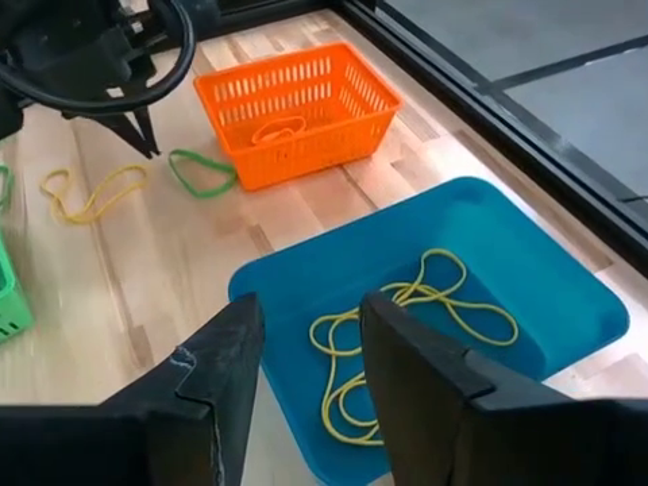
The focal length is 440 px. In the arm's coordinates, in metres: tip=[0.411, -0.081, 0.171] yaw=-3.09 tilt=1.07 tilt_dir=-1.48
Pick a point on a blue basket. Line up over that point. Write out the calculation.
Blue basket: at (548, 270)
Where the gripper would land: (317, 471)
Gap right in the image ≈ 0.142 m
Gap up in the image ≈ 0.098 m
Image right, in the arm's axes = (cos(yaw), sin(yaw)) = (cos(-3.09), sin(-3.09)) = (-0.999, -0.052)
Image up, in the arm's axes = (-sin(yaw), cos(yaw)) = (0.052, -0.999)
Move = gap right × image right + gap up × image up = 0.142 × (-0.999, -0.052) + 0.098 × (0.052, -0.999) = (-0.137, -0.105) m
Target = tip + move = (0.411, -0.081) + (-0.137, -0.105) = (0.274, -0.186) m
Distance to move = √((-0.137)² + (-0.105)²) = 0.173 m
Lined up already (within 0.02 m)? 0.173 ≥ 0.02, so no
